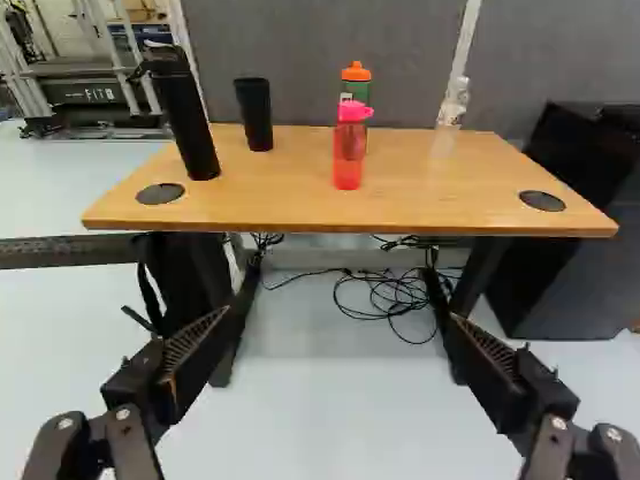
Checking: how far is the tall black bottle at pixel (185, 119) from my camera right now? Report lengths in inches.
22.8

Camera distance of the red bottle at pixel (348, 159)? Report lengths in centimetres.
57.6

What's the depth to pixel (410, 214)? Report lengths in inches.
21.2

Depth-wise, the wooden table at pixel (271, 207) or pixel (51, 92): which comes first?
wooden table at pixel (271, 207)

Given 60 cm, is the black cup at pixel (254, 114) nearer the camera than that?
No.

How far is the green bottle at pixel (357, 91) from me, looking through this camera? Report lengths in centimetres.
64.9

